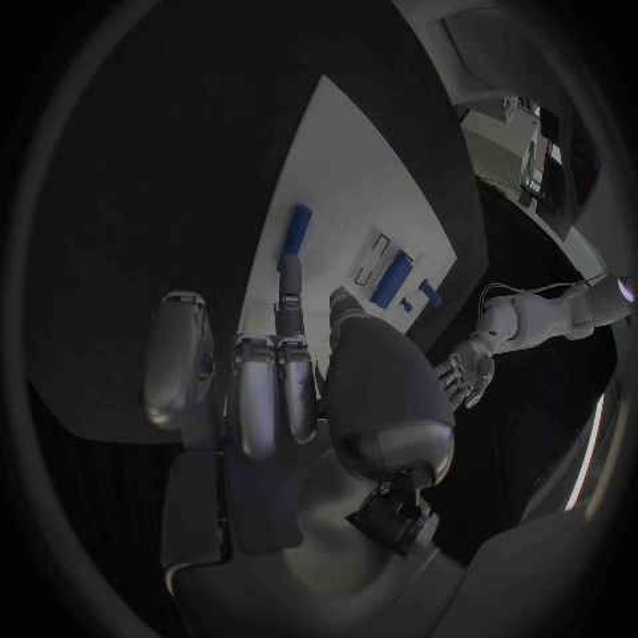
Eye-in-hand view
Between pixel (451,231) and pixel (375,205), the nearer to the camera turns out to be pixel (375,205).
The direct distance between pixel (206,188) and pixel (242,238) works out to 0.044 metres.
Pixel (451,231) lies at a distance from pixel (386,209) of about 0.192 metres.
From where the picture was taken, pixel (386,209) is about 0.171 metres away.
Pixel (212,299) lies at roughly 0.152 metres from the camera.
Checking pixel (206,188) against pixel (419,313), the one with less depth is pixel (206,188).
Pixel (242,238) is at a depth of 0.134 metres.
